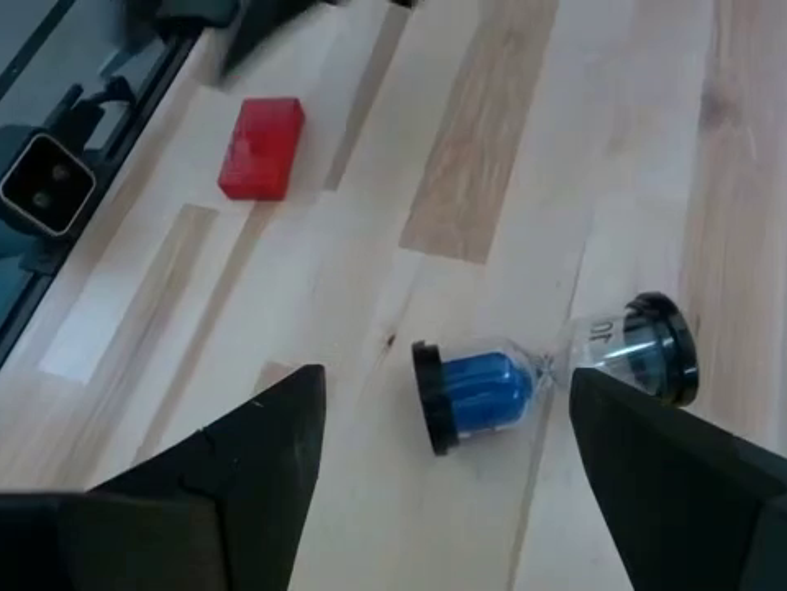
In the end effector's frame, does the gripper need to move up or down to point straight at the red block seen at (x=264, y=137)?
Up

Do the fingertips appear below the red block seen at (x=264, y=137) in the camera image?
Yes

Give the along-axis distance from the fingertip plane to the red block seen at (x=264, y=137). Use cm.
21.1 cm

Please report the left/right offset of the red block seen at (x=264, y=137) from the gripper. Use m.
Left 0.086 m

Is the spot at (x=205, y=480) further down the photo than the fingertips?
Yes

